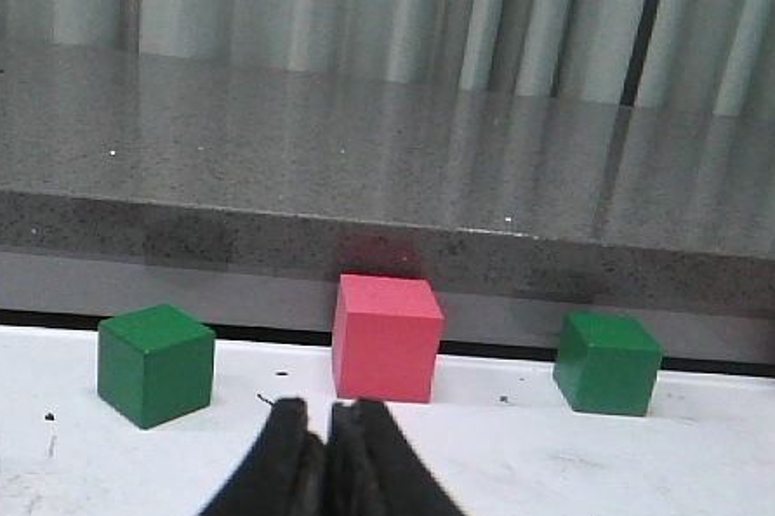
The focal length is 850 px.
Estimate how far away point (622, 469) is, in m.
0.494
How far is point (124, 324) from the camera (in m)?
0.486
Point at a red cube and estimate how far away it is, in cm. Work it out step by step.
Pixel: (390, 322)
Edges: (335, 334), (439, 343)
Span in the image = √((439 − 335)² + (343 − 334)²) = 104 px
Real span ≈ 6.4 cm
Depth = focal length × real span ÷ span in the image = 850 × 6.4 ÷ 104 = 52.3 cm
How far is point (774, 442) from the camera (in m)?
0.544
